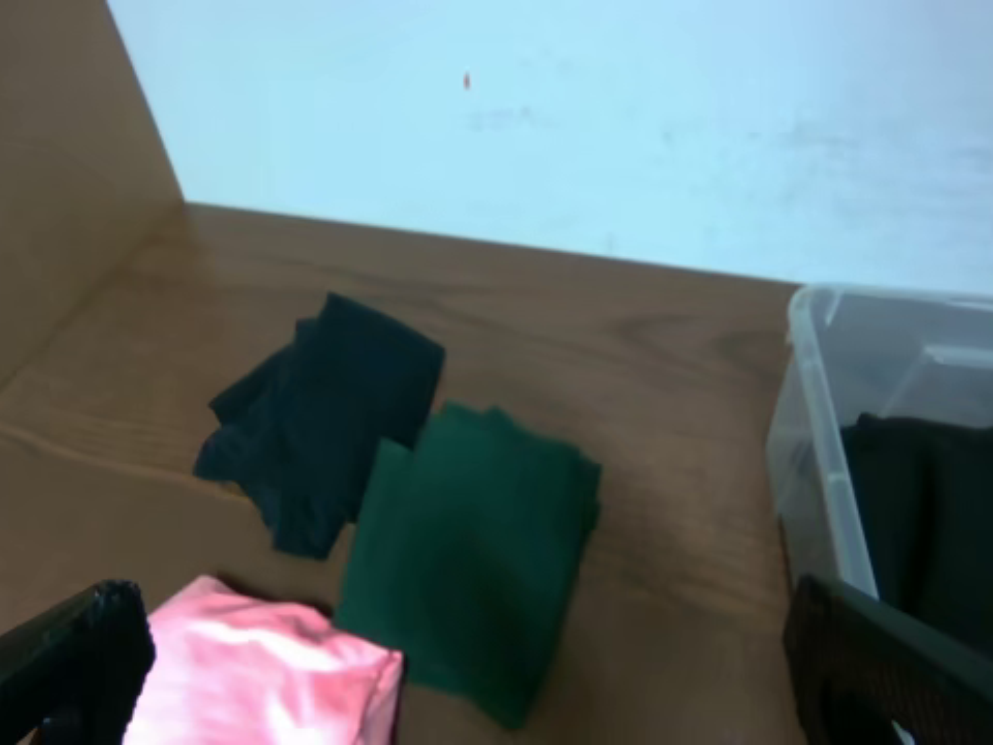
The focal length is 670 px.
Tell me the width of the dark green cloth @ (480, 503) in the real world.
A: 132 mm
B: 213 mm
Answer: A
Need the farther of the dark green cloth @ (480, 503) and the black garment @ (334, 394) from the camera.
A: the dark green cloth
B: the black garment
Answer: B
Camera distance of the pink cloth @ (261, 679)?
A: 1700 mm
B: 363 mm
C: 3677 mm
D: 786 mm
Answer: B
